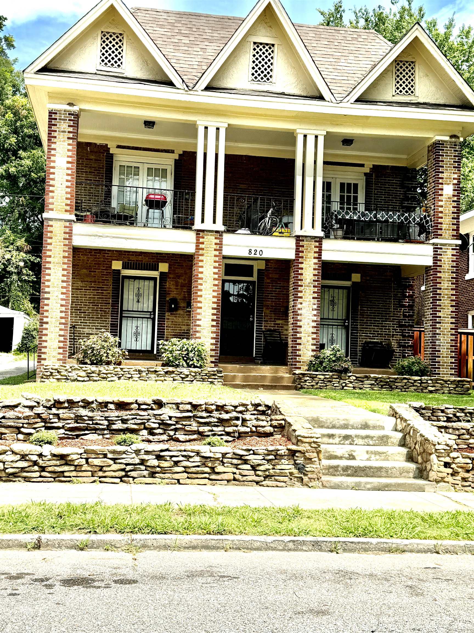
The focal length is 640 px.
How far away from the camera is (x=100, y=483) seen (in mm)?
8445

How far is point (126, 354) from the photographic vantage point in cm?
1677

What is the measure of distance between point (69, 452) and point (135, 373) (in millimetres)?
7244

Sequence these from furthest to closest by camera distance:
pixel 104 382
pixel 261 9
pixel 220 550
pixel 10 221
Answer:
1. pixel 10 221
2. pixel 261 9
3. pixel 104 382
4. pixel 220 550

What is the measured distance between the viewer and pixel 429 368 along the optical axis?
1791cm

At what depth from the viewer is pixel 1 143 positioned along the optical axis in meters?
38.0

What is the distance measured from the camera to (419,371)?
17547 millimetres

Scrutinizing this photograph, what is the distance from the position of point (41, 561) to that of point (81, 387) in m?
7.18

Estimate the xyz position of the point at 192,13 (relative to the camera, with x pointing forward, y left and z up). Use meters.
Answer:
(21.59, 1.51, 10.22)

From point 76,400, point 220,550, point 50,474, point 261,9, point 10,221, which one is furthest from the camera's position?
point 10,221

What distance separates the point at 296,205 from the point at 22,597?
14.5 meters

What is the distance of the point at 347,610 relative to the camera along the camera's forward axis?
469 centimetres

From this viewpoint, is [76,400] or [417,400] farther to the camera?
[417,400]

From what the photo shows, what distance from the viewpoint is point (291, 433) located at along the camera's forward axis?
31.6 ft

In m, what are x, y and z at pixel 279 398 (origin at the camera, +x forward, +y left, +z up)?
(13.39, -0.89, -1.71)

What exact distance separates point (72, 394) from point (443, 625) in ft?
25.1

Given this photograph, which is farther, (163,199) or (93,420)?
(163,199)

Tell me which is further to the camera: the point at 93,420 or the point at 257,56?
the point at 257,56

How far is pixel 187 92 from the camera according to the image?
16875 millimetres

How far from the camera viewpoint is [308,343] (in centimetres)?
1741

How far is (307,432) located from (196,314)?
822 cm

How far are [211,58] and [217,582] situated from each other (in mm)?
17154

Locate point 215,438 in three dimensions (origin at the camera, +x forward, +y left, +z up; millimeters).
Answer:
(9531, 321, -1813)
